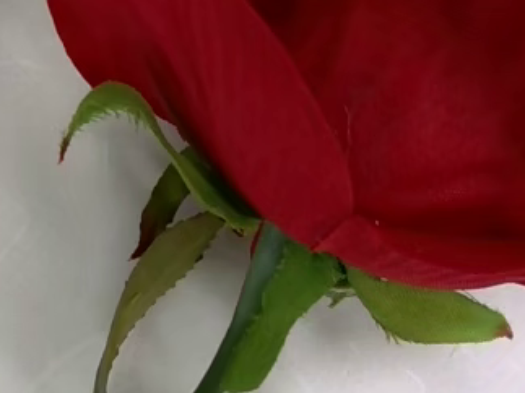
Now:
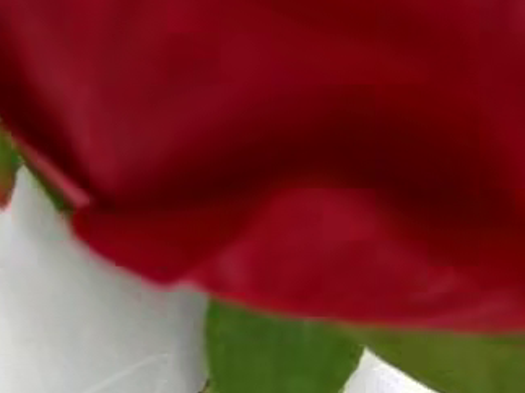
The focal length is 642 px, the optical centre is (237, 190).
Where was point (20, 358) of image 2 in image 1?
[30, 320]
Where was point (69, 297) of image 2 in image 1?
[66, 276]
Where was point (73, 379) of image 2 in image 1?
[69, 337]
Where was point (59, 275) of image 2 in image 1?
[60, 259]
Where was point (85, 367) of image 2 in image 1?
[77, 328]
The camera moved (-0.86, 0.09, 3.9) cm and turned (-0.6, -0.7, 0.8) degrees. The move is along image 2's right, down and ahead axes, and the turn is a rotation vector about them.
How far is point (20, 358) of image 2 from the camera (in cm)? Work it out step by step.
Same point in image 1: (30, 320)
Lens distortion: small
With the camera's turn undone = (30, 320) rotated by (0.6, 0.7, -0.8) degrees = (41, 315)
Disparity in y = 315 − 358 = -43 px
Pixels from centre = 315 − 190 = 125 px
Depth = (focal length × move down − pixels from centre × move ahead) / disparity = (642 × 0.09 − 125 × 3.9) / (-43) = (57.78 − 487.5) / (-43) = -429.72 / (-43) = 10.0 cm
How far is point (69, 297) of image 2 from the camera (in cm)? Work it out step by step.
Same point in image 1: (66, 276)
Lens distortion: small
With the camera's turn undone = (66, 276) rotated by (0.6, 0.7, -0.8) degrees = (76, 271)
Disparity in y = 271 − 297 = -26 px
Pixels from centre = 271 − 190 = 81 px
Depth = (focal length × move down − pixels from centre × move ahead) / disparity = (642 × 0.09 − 81 × 3.9) / (-26) = (57.78 − 315.9) / (-26) = -258.12 / (-26) = 9.9 cm
